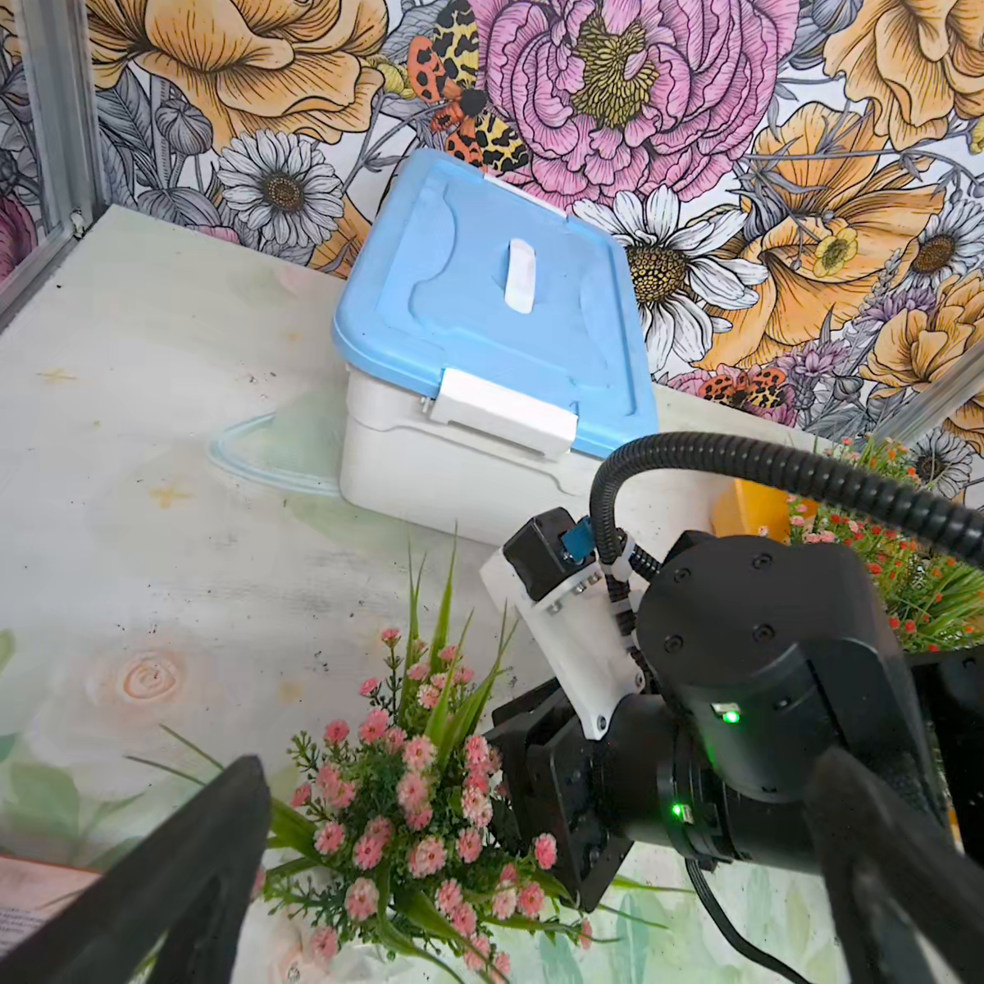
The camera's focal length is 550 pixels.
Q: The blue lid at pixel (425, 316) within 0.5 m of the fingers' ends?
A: yes
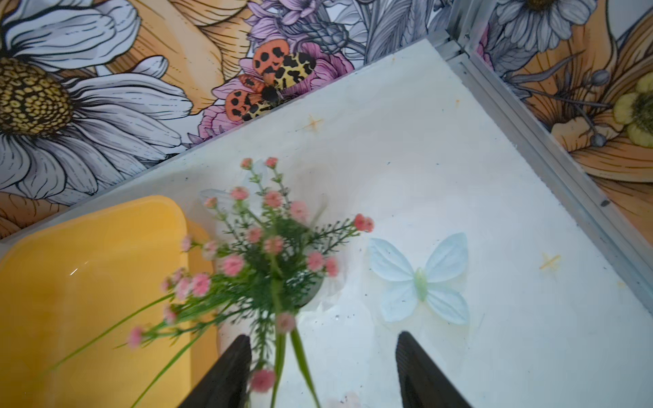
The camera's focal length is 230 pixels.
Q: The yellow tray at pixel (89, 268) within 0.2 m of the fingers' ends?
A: no
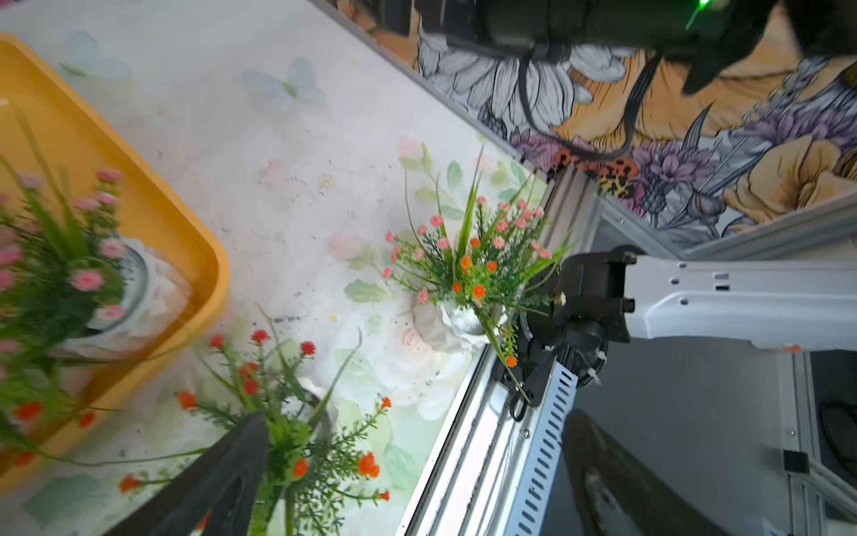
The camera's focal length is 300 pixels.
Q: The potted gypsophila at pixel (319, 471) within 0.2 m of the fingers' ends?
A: yes
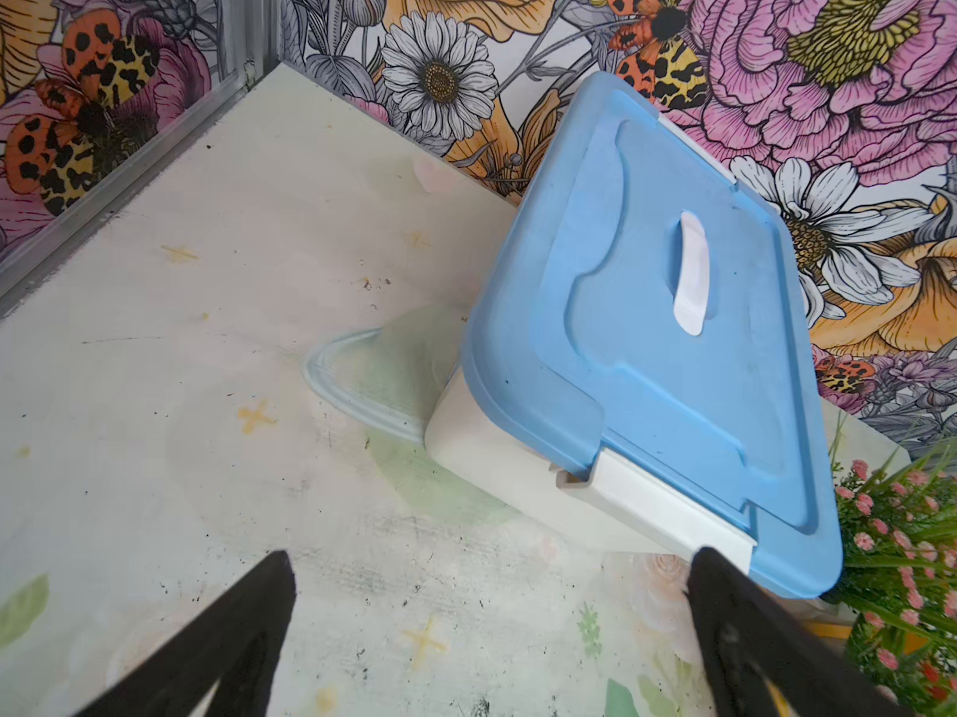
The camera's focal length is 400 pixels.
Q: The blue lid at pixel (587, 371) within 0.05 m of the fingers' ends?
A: no
